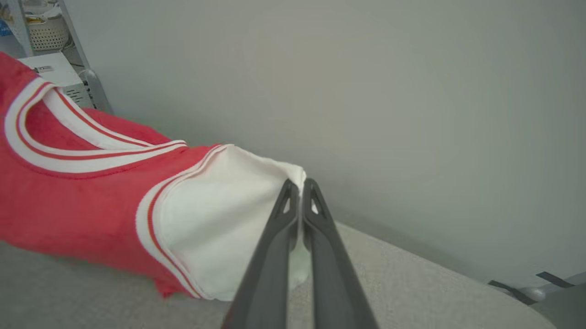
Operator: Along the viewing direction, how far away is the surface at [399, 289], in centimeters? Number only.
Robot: 23.7
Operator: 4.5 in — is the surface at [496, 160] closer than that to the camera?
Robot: no
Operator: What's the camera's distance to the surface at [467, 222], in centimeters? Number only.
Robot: 34.8
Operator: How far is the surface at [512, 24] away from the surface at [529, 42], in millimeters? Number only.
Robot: 24
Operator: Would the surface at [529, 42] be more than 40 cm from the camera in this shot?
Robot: no
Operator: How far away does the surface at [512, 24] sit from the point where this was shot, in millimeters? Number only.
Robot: 197
